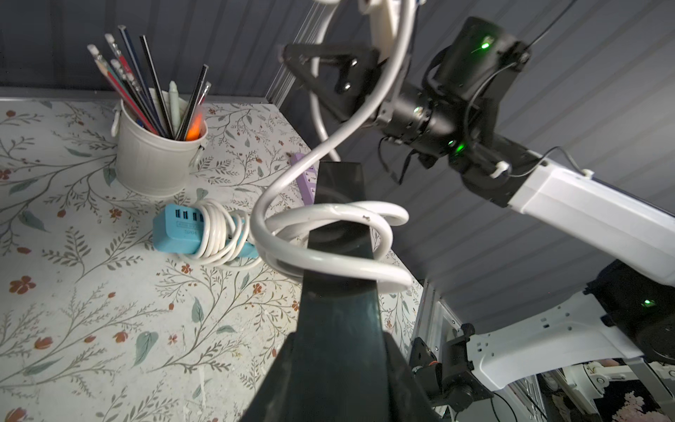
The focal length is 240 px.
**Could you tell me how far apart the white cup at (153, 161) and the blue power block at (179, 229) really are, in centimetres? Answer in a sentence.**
The white cup at (153, 161) and the blue power block at (179, 229) are 9.7cm apart.

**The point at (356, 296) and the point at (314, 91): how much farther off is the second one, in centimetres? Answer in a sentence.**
Relative to the camera, the point at (314, 91) is deeper than the point at (356, 296) by 14.1cm.

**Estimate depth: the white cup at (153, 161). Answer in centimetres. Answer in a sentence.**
From where the picture was taken, the white cup at (153, 161) is about 31.2cm away.

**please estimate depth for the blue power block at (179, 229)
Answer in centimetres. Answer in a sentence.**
Measured from the camera, the blue power block at (179, 229) is 29.3cm away.

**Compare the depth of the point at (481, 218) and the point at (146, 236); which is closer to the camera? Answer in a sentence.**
In the comparison between the point at (481, 218) and the point at (146, 236), the closer to the camera is the point at (146, 236).

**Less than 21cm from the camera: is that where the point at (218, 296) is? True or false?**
False.

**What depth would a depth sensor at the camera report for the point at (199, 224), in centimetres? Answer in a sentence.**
From where the picture was taken, the point at (199, 224) is about 31.7cm away.

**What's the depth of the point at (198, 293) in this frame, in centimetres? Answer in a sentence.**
The distance from the camera to the point at (198, 293) is 32.9cm.

